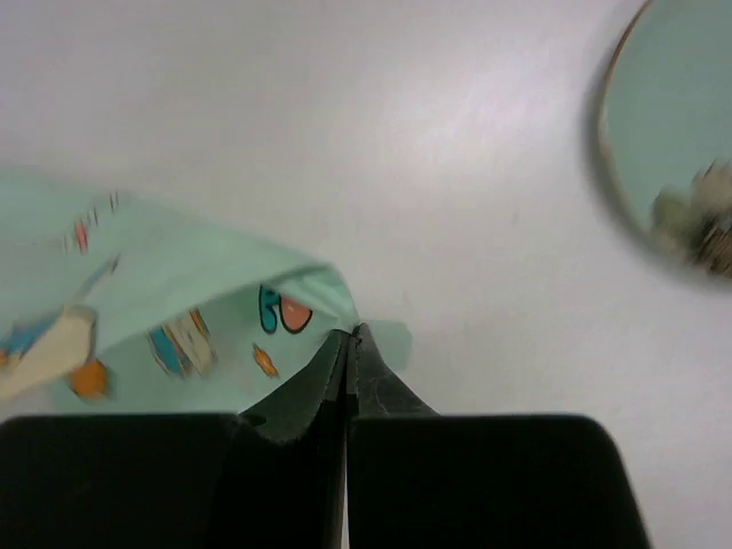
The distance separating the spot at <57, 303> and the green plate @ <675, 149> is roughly 42.9 cm.
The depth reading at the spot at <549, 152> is 29.8 cm.
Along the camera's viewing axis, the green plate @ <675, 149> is 28.7 cm out.
